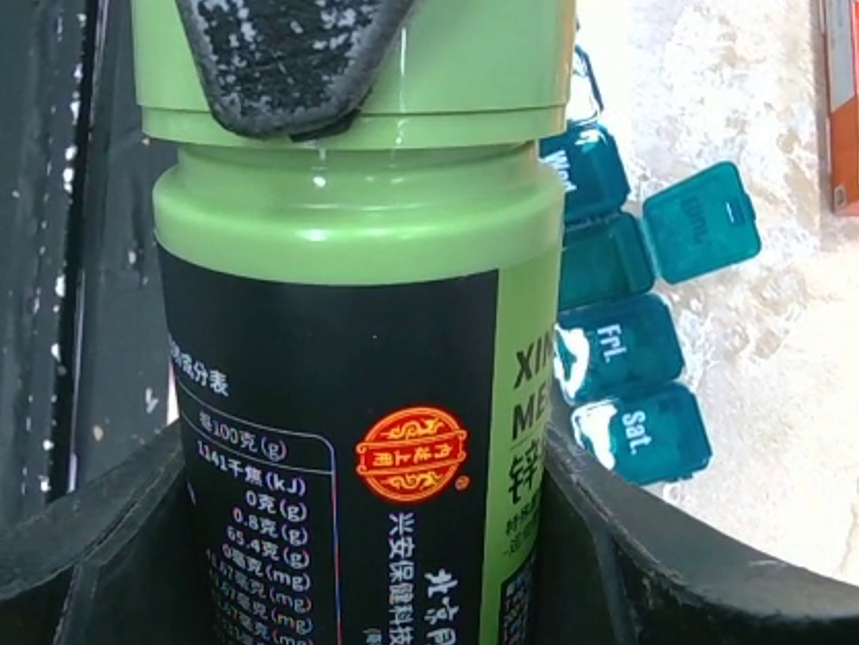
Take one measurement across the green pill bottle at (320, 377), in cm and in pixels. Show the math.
Real size ≈ 4.5 cm
Edge pixels: (176, 383), (549, 369)
Apparent size = √((549 − 176)² + (383 − 369)²) = 373 px
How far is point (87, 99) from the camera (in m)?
0.304
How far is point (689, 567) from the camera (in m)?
0.077
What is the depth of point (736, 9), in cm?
28.3
